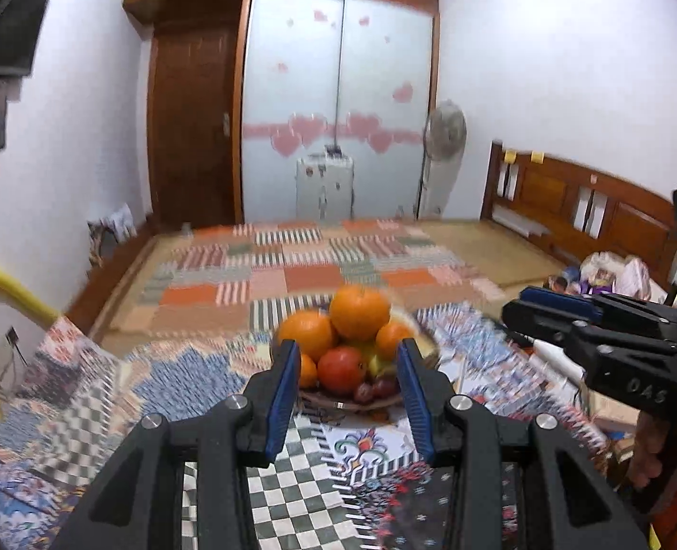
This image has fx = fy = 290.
Query: Given the spot at (555, 128) and the patterned cloth at (302, 481), return the one farther from the camera.
Result: the spot at (555, 128)
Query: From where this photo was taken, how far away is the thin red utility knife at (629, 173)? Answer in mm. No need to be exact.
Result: not in this picture
Query: Does the spot at (380, 462) lie farther from the camera than the spot at (362, 62)? Answer yes or no.
Result: no
